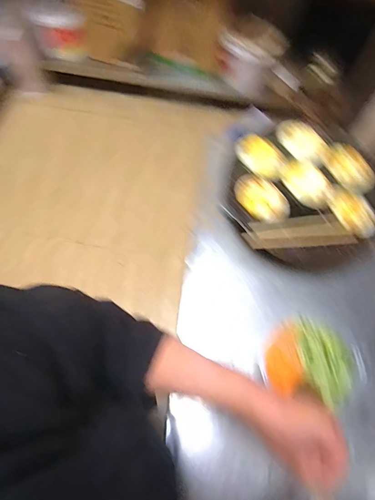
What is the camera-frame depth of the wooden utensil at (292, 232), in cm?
58.2
